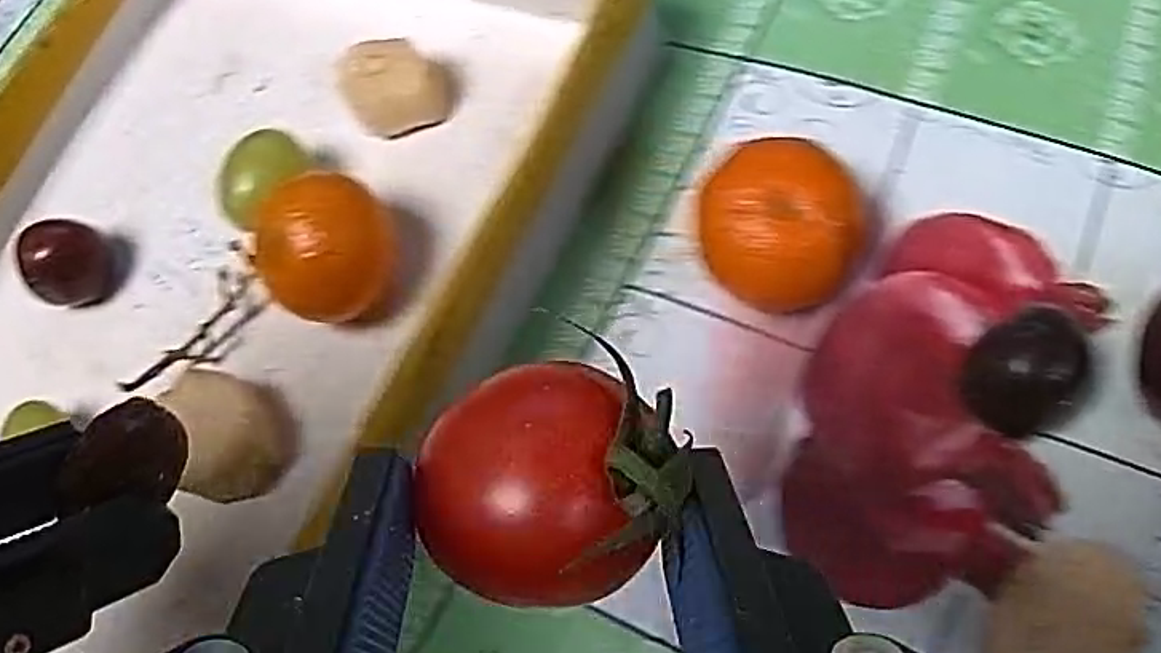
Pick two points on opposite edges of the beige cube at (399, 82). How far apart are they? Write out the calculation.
Actual size ≈ 2.8 cm
Opposite edges: (344, 100), (444, 68)
Apparent size = √((444 − 344)² + (100 − 68)²) = 105 px
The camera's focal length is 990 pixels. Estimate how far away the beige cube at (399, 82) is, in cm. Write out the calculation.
Depth = focal length × actual size / apparent size = 990 × 2.8 / 105 = 26.4 cm
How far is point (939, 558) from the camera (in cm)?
17.2
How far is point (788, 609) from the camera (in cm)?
9.1
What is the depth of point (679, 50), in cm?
25.4
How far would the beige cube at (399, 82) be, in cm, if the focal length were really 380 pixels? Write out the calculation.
Depth = focal length × actual size / apparent size = 380 × 2.8 / 105 = 10.1 cm
